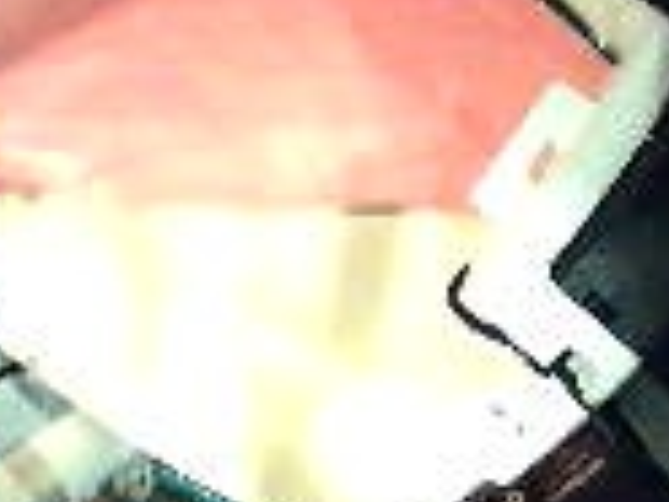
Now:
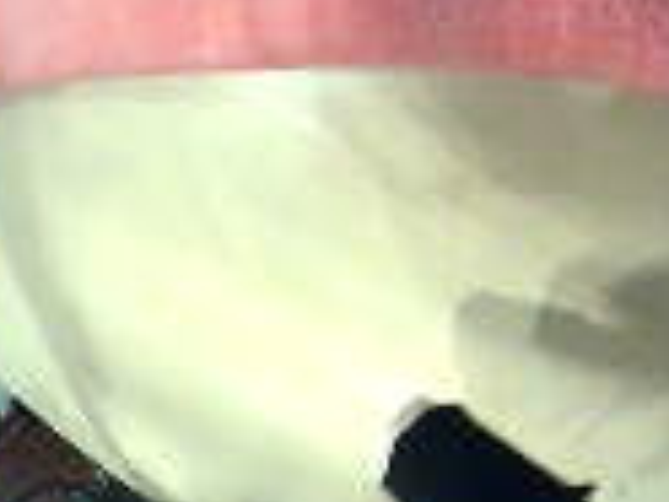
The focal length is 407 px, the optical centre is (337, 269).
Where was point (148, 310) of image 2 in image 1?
[451, 217]
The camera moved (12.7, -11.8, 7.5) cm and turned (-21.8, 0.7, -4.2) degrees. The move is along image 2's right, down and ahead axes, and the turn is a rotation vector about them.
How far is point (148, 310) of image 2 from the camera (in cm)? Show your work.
Same point in image 1: (451, 217)
Lens distortion: too large to triangulate
Depth ≈ 12.4 cm
